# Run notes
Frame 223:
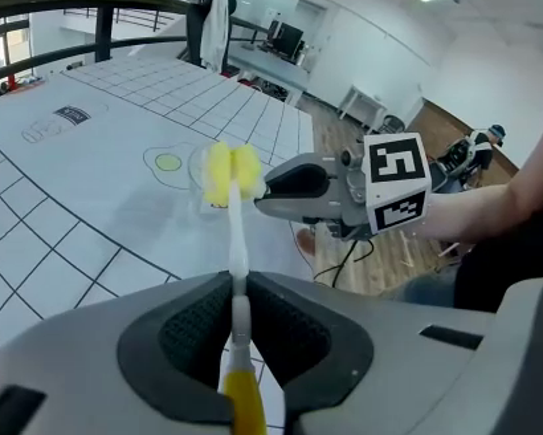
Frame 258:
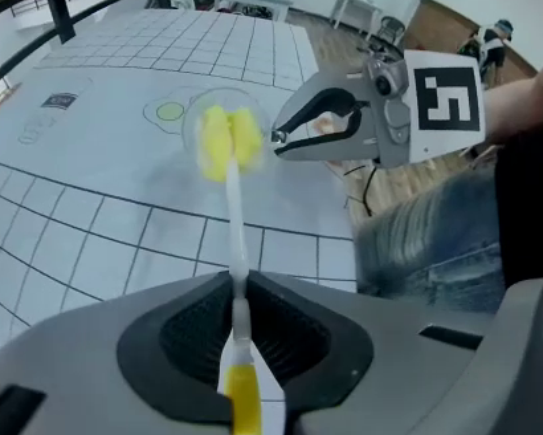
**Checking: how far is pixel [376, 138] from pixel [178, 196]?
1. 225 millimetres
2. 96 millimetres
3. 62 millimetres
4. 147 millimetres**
1.

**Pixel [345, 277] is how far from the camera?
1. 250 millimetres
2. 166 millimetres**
1.

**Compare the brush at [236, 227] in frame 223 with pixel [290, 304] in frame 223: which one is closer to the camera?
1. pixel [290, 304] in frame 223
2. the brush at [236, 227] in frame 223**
1.

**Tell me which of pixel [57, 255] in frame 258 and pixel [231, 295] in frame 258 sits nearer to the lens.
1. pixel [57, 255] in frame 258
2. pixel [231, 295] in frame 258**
2.

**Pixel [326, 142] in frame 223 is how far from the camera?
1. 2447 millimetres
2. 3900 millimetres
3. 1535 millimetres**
1.

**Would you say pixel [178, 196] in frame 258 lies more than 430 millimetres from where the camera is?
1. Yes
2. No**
2.

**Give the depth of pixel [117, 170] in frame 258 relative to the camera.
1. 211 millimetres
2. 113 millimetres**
1.

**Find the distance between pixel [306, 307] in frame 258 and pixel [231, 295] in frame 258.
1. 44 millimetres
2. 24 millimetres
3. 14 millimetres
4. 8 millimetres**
1.

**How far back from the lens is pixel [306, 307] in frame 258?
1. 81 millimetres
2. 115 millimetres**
1.

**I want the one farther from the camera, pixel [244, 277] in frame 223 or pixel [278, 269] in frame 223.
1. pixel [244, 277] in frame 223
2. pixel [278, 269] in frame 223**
2.

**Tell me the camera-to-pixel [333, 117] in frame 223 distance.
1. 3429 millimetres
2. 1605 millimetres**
1.

